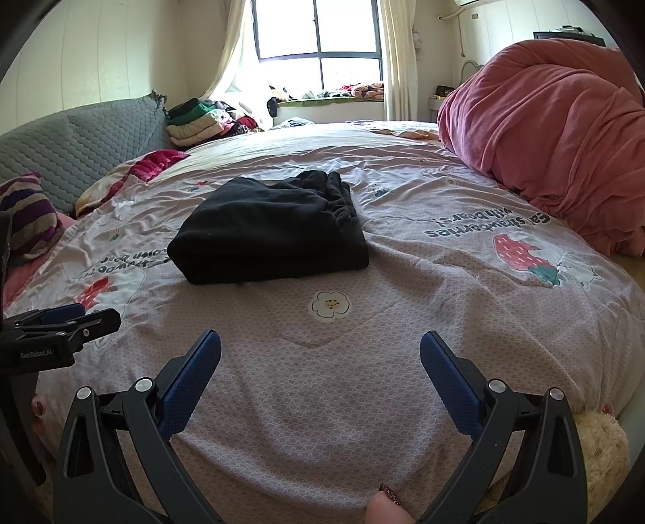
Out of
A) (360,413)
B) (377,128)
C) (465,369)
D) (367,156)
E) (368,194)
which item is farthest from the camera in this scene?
(377,128)

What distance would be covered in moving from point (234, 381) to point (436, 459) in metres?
0.136

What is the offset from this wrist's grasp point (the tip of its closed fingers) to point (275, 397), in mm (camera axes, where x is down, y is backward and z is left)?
(46, -7, 29)

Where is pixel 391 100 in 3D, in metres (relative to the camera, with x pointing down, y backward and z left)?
(-1.874, -2.287, -0.808)

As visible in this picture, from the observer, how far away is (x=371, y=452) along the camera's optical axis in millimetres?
104

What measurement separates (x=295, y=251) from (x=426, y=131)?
3.333ft

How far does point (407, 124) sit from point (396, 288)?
1.496 metres

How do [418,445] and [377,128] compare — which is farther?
[377,128]

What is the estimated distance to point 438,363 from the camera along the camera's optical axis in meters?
0.090

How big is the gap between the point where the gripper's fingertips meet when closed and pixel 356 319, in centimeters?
5.7

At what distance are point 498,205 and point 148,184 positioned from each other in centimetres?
101.8

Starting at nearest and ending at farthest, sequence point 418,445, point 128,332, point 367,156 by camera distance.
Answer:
point 418,445 < point 128,332 < point 367,156

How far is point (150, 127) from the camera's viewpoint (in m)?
1.266

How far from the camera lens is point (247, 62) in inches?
77.45

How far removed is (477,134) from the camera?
404 millimetres

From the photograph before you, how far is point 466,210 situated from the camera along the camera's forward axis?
1.055 ft

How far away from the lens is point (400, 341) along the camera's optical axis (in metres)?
0.157

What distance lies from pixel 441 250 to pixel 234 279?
0.657 feet

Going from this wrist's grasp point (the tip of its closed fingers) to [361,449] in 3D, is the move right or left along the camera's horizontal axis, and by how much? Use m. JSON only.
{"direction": "right", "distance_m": 0.021}

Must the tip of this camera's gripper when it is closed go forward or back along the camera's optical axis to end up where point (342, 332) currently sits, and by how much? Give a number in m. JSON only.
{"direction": "forward", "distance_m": 0.043}

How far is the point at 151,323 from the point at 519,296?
0.337 metres

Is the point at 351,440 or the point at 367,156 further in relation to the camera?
the point at 367,156

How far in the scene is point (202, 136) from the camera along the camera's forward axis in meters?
1.627

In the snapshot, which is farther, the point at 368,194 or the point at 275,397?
the point at 368,194

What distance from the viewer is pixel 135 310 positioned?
0.688ft

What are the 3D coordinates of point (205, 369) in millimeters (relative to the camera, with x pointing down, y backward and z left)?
(45, -91, 49)

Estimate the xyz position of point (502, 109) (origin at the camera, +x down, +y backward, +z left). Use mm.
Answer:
(-312, -321, -366)
